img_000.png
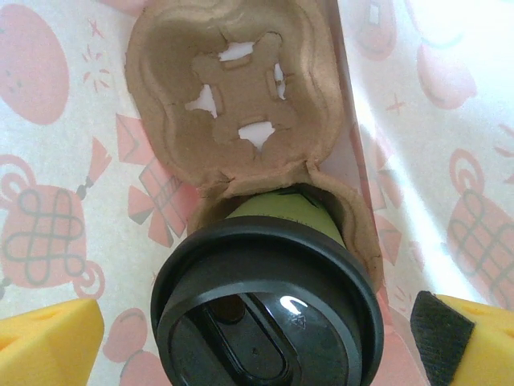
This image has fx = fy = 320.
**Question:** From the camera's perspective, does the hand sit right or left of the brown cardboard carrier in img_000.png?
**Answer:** Right.

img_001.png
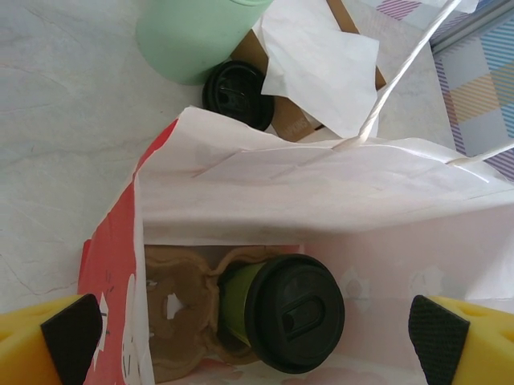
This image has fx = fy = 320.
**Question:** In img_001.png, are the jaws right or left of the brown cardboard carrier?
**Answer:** Right.

